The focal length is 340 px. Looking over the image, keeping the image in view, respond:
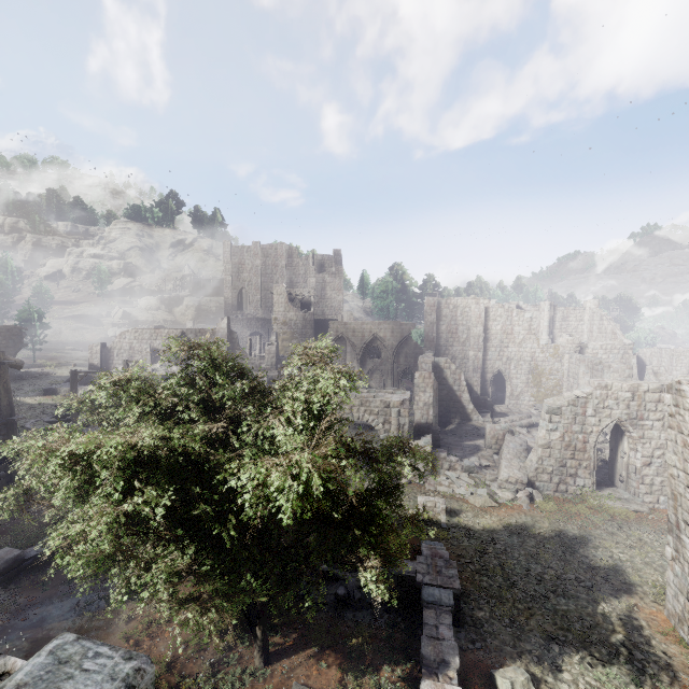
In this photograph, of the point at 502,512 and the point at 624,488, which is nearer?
the point at 502,512

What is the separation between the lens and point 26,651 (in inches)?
368

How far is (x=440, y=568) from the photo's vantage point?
1105 centimetres

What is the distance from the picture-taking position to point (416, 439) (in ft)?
70.5

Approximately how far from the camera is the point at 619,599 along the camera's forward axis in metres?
11.3

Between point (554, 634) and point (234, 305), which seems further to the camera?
point (234, 305)

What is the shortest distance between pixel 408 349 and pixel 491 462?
19472mm

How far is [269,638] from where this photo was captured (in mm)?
9797

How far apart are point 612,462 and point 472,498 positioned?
8540 mm

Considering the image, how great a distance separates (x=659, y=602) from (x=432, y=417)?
14394 mm

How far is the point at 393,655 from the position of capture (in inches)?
365

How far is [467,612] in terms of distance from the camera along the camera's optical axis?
35.6ft

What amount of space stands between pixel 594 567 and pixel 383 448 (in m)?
11.4

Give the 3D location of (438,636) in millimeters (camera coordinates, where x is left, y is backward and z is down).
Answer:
(-2384, -8719, 7397)

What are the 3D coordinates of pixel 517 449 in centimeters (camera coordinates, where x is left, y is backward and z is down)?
(-1072, -2138, 651)

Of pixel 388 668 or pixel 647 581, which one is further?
pixel 647 581

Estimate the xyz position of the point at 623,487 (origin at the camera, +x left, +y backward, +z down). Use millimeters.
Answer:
(-14888, -18359, 7602)

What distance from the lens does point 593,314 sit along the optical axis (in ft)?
136

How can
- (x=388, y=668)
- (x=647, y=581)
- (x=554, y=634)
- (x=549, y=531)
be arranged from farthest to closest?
(x=549, y=531)
(x=647, y=581)
(x=554, y=634)
(x=388, y=668)

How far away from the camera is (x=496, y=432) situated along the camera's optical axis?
23.5m

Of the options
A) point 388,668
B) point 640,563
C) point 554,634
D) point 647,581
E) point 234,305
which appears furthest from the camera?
point 234,305

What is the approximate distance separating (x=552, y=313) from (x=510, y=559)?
127ft

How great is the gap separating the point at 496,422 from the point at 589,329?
76.7 ft
